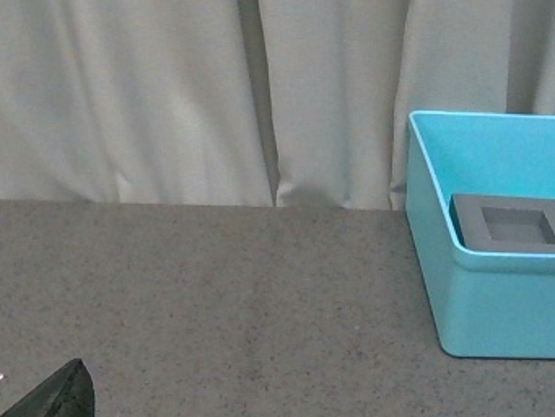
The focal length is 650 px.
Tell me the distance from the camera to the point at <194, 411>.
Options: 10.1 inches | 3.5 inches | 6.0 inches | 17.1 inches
17.1 inches
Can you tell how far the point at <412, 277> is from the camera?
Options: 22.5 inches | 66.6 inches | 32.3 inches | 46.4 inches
22.5 inches
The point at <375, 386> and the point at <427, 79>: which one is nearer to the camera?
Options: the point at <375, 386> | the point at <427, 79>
the point at <375, 386>
